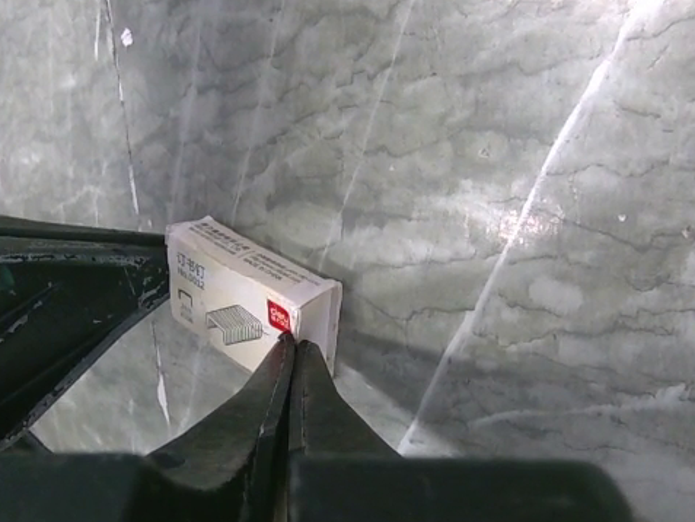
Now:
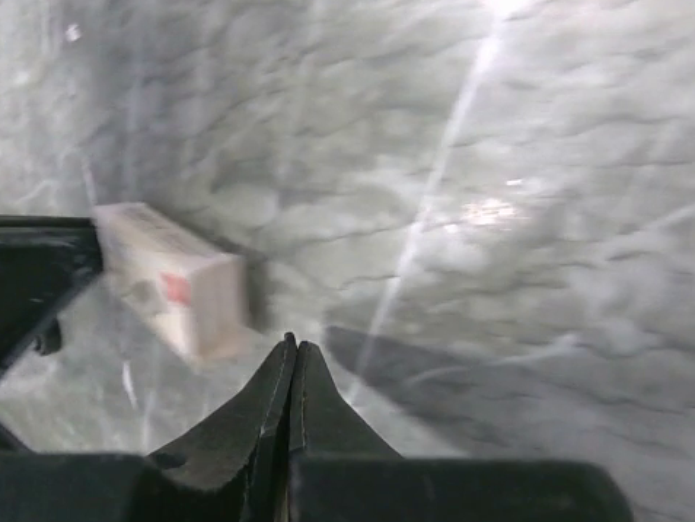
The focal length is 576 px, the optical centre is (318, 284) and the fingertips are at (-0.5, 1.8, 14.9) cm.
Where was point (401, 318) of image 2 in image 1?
[475, 355]
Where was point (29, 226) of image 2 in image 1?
[96, 241]
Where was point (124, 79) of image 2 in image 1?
[179, 87]
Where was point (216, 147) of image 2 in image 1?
[276, 162]
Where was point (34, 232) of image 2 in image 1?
[101, 248]
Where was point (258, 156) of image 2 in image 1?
[323, 174]
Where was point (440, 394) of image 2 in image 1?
[515, 438]
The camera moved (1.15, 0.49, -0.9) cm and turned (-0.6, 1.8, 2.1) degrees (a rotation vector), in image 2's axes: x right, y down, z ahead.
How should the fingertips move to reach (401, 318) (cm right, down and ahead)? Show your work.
Match in image 1: (475, 355)
Lens distortion: small
With the camera's turn undone = (475, 355) rotated by (0.6, -1.8, -2.1) degrees = (458, 343)
Disparity in x = 458 - 401 = 57 px
Pixels from centre = 458 - 318 = 140 px
Depth = (focal length * move right - pixels from centre * move ahead) / disparity = (576 * 1.15 - 140 * (-0.9)) / 57 = (662.4 - (-126)) / 57 = 788.4 / 57 = 13.8 cm
Right of the camera = (x - centre x) * depth / focal length = (401 - 318) * 13.8 / 576 = 2.0 cm
Down from the camera = (y - centre y) * depth / focal length = (318 - 284) * 13.8 / 576 = 0.8 cm
From the fingertips = (right, down, depth) - fingertips = (2.0, 0.8, 13.8) - (-0.5, 1.8, 14.9) = (2.5, -1.0, -1.1) cm
Is that point where the fingertips would close? maybe
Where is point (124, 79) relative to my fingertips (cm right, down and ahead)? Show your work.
Match in image 1: (179, 87)
Lens distortion: small
With the camera's turn undone = (179, 87) rotated by (0.6, -1.8, -2.1) degrees = (152, 84)
Disparity in x = 152 - 124 = 28 px
Pixels from centre = 152 - 318 = -166 px
Depth = (focal length * move right - pixels from centre * move ahead) / disparity = (576 * 1.15 - (-166) * (-0.9)) / 28 = (662.4 - 149.4) / 28 = 513 / 28 = 18.3 cm
Right of the camera = (x - centre x) * depth / focal length = (124 - 318) * 18.3 / 576 = -6.2 cm
Down from the camera = (y - centre y) * depth / focal length = (79 - 284) * 18.3 / 576 = -6.5 cm
From the fingertips = (right, down, depth) - fingertips = (-6.2, -6.5, 18.3) - (-0.5, 1.8, 14.9) = (-5.7, -8.3, 3.4) cm
Is that point where the fingertips would close? no
